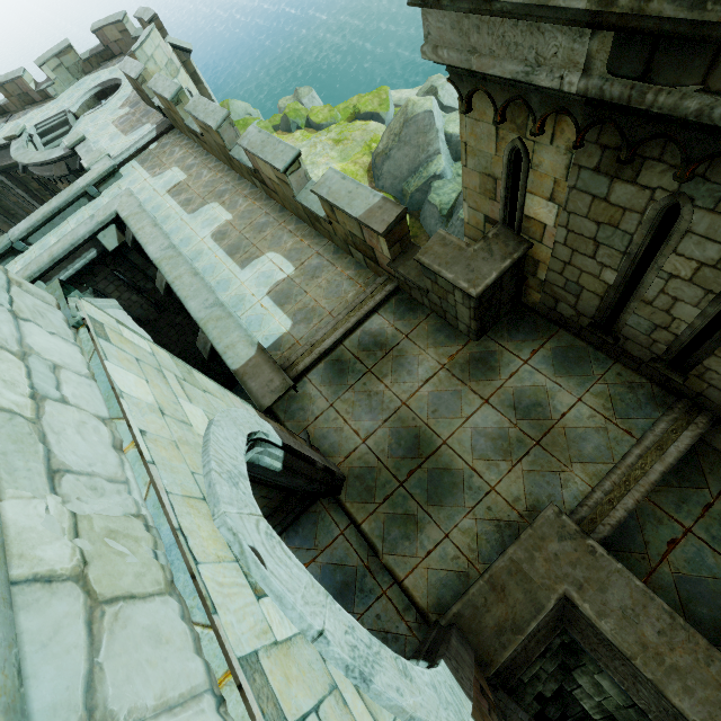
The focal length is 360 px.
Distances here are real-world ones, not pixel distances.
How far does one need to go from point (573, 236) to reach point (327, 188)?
4.80 m

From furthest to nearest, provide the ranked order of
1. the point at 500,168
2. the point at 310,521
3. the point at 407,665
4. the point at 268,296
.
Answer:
the point at 268,296 > the point at 310,521 > the point at 500,168 > the point at 407,665

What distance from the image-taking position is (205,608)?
1454mm

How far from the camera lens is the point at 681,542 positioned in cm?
470

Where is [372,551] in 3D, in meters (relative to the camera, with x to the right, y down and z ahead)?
(0.18, 2.97, 5.61)

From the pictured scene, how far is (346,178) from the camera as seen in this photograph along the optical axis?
7.32 meters

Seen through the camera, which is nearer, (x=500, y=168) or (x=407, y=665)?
(x=407, y=665)

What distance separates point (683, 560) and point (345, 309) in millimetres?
6583

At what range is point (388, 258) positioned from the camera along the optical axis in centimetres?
719

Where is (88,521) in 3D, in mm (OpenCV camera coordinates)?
(-986, 582, 1307)

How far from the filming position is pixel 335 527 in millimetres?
5926

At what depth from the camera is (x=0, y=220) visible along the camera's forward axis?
24.2 meters

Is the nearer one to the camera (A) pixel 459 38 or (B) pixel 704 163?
(B) pixel 704 163

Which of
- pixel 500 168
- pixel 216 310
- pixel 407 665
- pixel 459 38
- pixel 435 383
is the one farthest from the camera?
pixel 216 310

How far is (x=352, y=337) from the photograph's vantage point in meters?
7.54

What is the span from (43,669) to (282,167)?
9.15 meters

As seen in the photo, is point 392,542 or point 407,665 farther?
point 392,542

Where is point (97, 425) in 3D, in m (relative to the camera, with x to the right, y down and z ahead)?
(-1.29, 0.32, 1.77)

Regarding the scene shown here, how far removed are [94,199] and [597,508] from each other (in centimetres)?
1880

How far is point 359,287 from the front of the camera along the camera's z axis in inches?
332

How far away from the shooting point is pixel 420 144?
2259 cm

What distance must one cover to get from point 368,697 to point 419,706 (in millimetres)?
427

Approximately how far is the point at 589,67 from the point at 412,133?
22313mm
